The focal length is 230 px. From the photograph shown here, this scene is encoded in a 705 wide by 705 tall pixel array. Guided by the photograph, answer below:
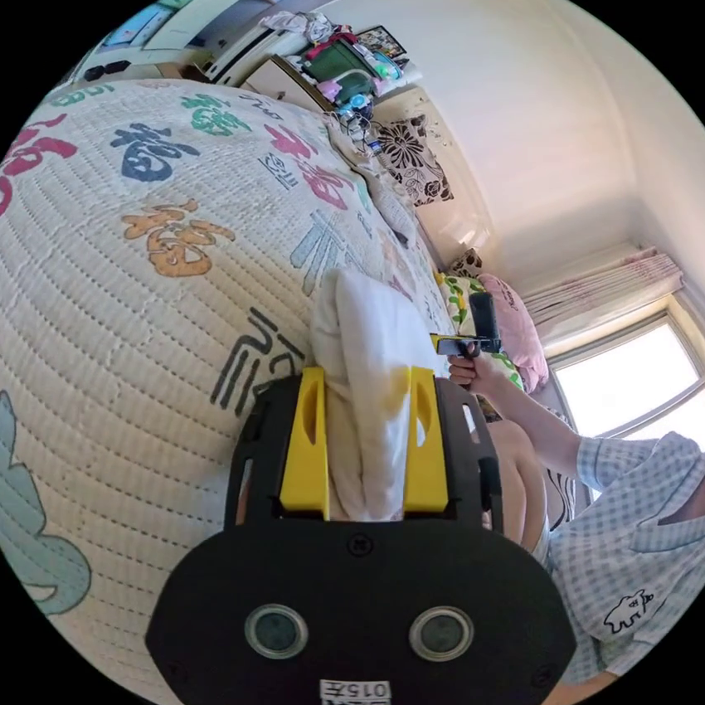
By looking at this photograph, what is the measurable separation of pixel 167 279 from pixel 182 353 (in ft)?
0.128

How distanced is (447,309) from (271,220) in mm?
1110

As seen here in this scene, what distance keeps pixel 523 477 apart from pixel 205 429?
39.3 cm

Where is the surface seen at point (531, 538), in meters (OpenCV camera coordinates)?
(0.261, 0.274, 0.207)

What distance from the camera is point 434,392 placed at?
0.317ft

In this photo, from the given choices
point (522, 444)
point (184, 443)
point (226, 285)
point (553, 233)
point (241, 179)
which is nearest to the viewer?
point (184, 443)

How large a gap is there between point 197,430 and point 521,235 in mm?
2349

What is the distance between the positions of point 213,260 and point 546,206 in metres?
2.401

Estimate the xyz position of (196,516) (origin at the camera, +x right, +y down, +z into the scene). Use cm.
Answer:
(-6.4, 6.4, 6.6)

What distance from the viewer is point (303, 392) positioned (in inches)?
3.90

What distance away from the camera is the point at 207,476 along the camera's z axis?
0.077m

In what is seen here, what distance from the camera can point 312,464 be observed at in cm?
7.1

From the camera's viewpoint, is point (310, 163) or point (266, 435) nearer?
point (266, 435)

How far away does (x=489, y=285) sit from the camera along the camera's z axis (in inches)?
55.04

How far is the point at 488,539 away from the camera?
0.132 feet

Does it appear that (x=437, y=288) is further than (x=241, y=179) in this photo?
Yes

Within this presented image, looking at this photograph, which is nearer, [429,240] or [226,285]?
[226,285]

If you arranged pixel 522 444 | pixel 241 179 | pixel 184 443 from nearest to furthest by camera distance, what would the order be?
pixel 184 443 → pixel 241 179 → pixel 522 444

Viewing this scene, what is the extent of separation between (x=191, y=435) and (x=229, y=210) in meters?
0.150

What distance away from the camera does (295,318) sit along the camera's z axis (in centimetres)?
15.6

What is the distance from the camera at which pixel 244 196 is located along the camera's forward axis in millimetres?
156

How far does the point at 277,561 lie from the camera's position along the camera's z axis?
0.039 meters

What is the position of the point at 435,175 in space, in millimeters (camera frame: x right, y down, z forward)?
(478, -1070, 1105)
